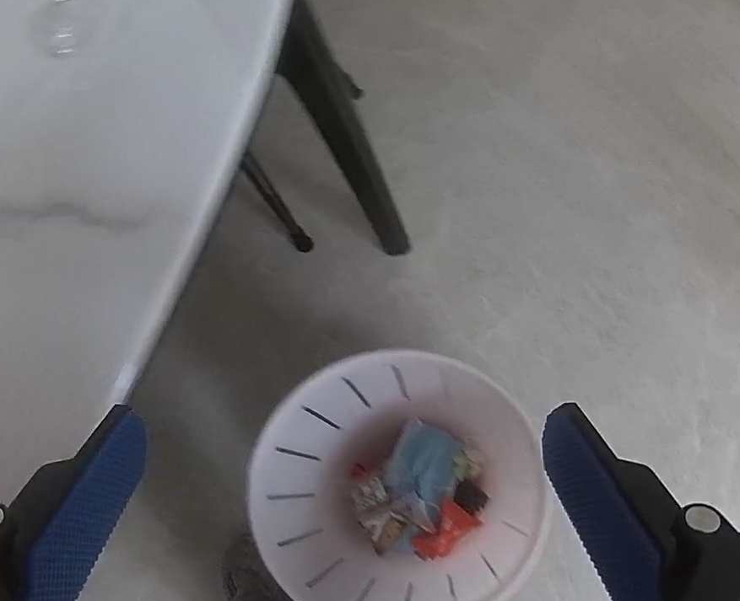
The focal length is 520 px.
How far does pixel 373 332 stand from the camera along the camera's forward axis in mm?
995

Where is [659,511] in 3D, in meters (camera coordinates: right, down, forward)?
(0.050, 0.037, 0.075)

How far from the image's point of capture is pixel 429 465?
58.1cm

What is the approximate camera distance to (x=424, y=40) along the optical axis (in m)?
1.23

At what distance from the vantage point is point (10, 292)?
0.27 meters

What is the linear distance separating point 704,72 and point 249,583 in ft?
5.13

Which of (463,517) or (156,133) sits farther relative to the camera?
(463,517)

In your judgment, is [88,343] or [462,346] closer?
[88,343]

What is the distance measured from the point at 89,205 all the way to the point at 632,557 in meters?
0.31

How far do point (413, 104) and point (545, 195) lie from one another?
381mm

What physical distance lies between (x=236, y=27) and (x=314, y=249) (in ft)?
2.54

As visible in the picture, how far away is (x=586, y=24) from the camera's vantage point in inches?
46.05

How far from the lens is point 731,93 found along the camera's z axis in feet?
3.37

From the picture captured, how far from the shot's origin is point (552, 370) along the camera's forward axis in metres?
0.91

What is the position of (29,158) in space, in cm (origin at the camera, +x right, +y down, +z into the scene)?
(-24.3, -9.9, 30.5)

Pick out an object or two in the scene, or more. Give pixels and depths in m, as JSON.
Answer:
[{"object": "wastebasket", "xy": [294, 523], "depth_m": 0.461}]

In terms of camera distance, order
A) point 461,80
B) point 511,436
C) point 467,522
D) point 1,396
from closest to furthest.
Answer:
point 1,396, point 511,436, point 467,522, point 461,80

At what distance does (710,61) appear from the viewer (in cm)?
106.9
